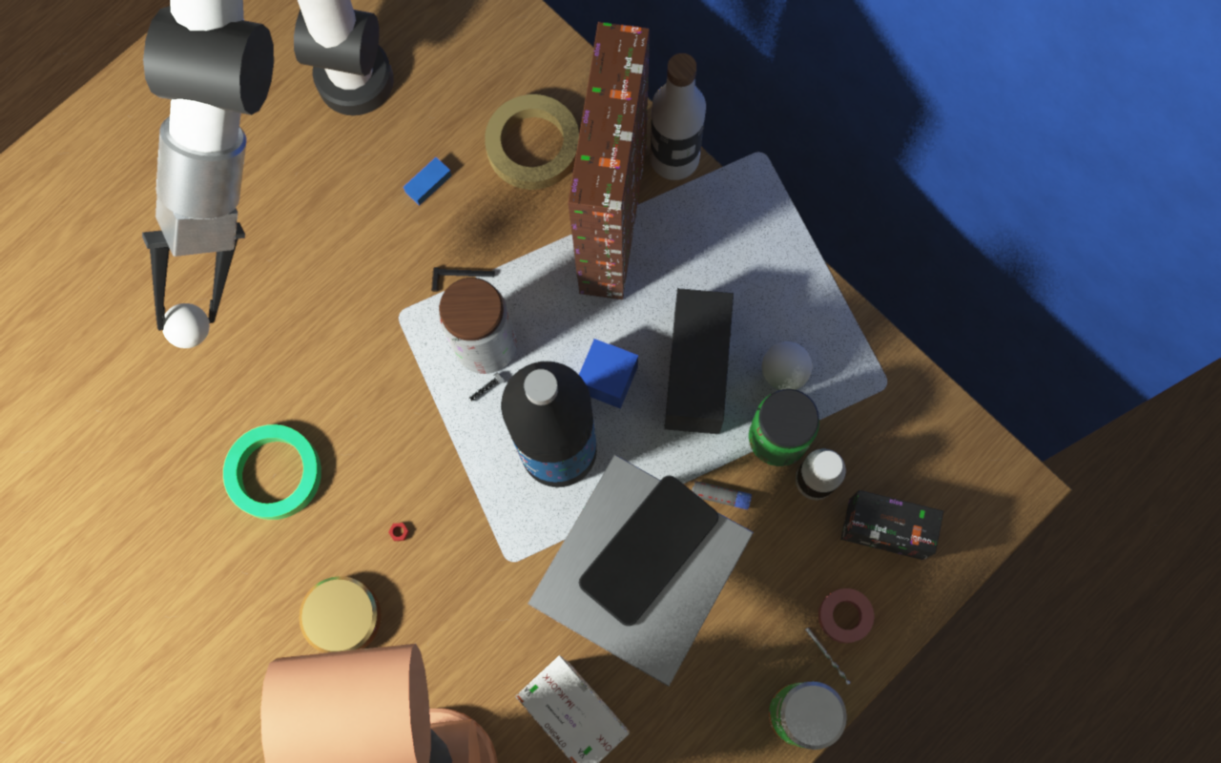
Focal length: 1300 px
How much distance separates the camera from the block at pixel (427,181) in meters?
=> Approx. 1.56 m
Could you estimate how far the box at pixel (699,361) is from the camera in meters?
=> Approx. 1.43 m
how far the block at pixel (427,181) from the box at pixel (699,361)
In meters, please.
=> Approx. 0.40 m
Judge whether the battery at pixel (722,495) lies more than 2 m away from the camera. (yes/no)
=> No
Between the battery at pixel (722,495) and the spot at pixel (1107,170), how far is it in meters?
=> Approx. 0.53 m
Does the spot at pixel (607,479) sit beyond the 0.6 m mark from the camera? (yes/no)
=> Yes
